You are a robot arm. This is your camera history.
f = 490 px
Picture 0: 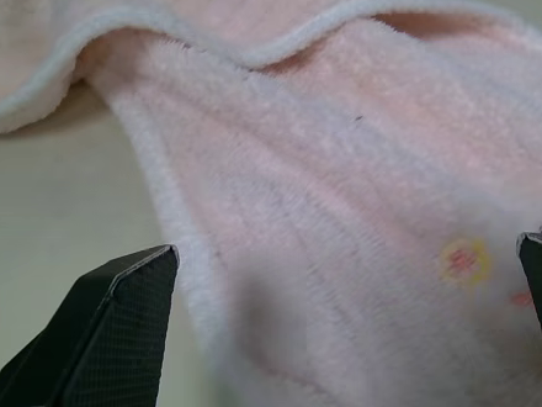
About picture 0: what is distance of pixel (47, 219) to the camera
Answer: Around 16.2 cm.
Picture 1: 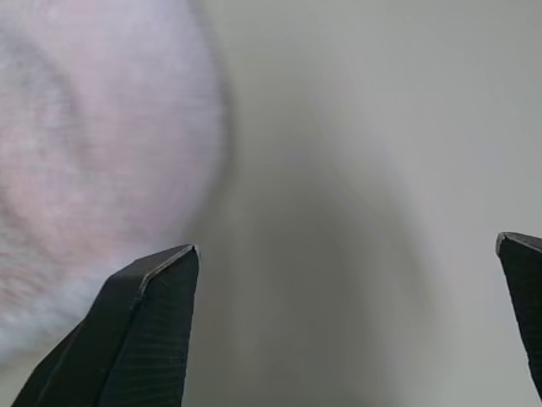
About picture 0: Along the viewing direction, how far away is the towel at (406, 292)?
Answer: Around 12.9 cm.
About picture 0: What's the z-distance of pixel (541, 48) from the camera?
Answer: Around 20.2 cm.
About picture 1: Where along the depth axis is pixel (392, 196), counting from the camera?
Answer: Around 19.6 cm.
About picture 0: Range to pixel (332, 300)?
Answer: Around 13.0 cm.
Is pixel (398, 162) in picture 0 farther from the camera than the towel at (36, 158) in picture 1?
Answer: Yes.
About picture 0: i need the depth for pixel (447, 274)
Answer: Around 13.1 cm.
